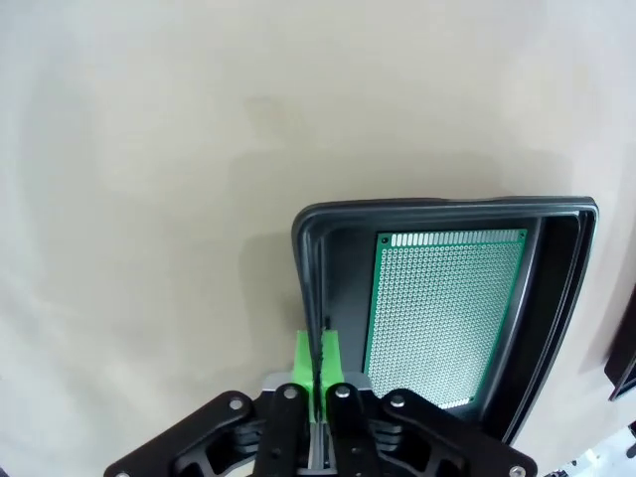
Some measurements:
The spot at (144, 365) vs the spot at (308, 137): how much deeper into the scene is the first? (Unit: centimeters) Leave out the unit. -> 3.2
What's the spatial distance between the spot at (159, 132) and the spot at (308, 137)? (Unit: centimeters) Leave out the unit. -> 5.7
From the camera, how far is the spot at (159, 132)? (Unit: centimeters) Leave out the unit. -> 12.2
